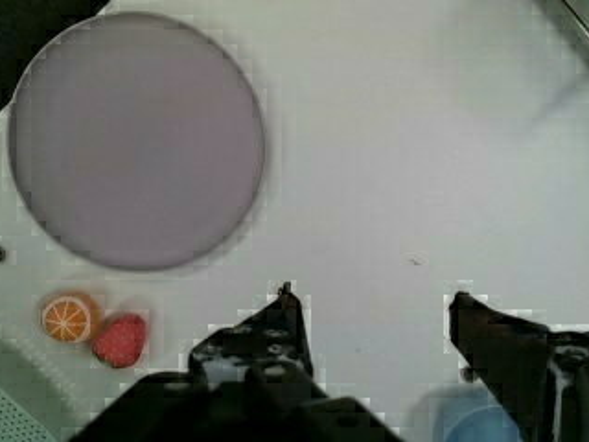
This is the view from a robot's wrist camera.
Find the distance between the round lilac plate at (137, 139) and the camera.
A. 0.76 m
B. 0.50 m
B.
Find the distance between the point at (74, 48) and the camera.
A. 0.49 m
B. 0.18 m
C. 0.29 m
A.
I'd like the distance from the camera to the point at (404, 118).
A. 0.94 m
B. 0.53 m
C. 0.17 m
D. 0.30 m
B.
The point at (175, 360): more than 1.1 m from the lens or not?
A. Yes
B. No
B.
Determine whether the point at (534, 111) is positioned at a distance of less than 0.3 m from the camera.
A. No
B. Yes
A.
